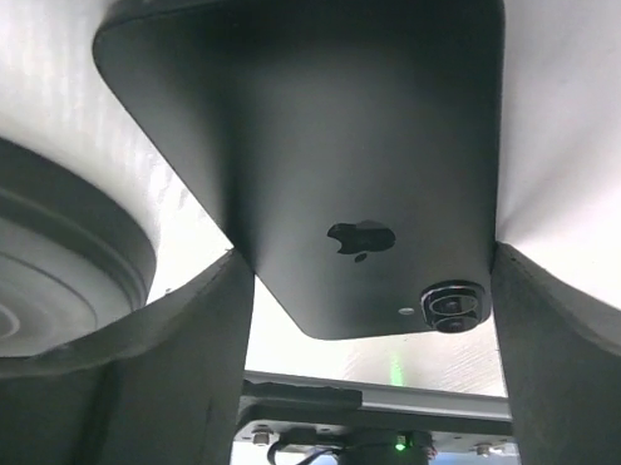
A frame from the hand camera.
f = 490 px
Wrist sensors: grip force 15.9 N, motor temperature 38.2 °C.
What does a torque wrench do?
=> It tightens a fastener to a chosen torque.
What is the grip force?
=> The grip force is 15.9 N.
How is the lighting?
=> Bright, with overexposed white areas.
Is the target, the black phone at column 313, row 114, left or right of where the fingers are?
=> Left
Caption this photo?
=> A dark device with an Apple logo sits between two gripper fingers above a pale surface.
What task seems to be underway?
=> The gripper seems to be grasping or handling a flat electronic device.
